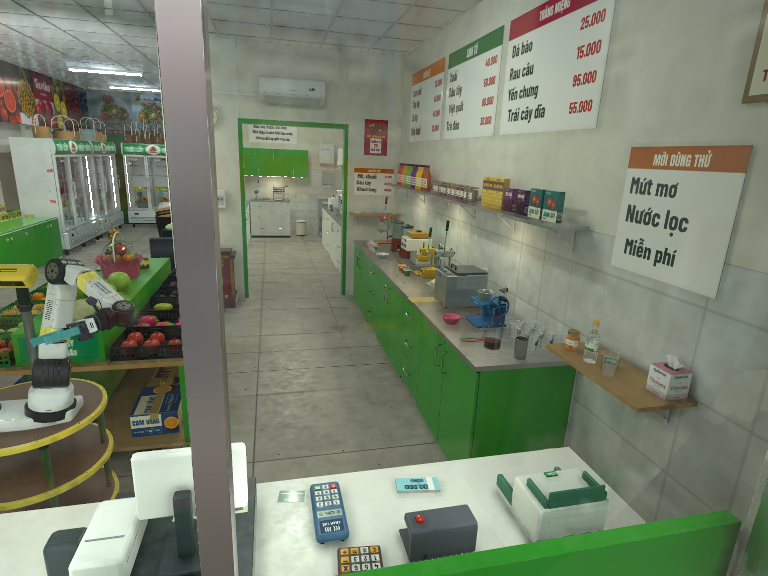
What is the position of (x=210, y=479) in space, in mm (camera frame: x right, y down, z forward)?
(-256, 283, 689)

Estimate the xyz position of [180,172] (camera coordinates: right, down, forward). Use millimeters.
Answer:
(-248, -141, 568)

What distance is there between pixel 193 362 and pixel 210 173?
0.834ft

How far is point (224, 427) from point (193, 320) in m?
0.17

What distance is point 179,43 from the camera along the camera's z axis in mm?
532

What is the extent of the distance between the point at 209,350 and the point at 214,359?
1.5 cm

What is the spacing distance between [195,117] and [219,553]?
641 mm

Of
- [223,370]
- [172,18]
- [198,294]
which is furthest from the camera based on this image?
[223,370]

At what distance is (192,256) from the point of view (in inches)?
23.53

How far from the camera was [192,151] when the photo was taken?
565 mm

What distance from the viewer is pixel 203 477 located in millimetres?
685

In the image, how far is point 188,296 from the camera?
2.002ft

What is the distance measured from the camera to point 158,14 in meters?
0.52

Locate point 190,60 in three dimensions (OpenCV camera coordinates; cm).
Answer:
(-22.3, -26.3, 53.9)

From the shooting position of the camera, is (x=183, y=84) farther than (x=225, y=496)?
No

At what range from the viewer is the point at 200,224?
0.59 meters

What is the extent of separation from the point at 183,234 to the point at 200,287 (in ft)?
0.23

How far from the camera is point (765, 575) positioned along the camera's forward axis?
42.96 inches

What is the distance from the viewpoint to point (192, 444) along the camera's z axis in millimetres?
667

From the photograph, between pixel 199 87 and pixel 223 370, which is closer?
pixel 199 87

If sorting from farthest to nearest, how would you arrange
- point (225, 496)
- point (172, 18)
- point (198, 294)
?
point (225, 496) → point (198, 294) → point (172, 18)

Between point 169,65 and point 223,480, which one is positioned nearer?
point 169,65

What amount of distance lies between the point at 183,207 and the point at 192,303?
0.12 meters
